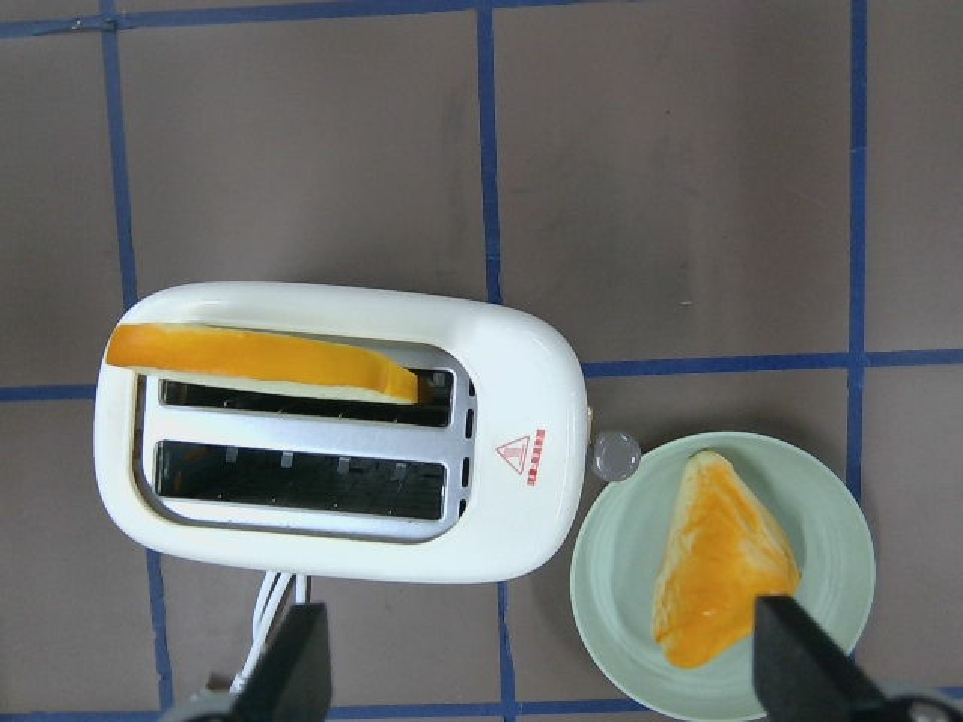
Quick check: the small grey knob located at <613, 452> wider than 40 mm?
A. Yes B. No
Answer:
B
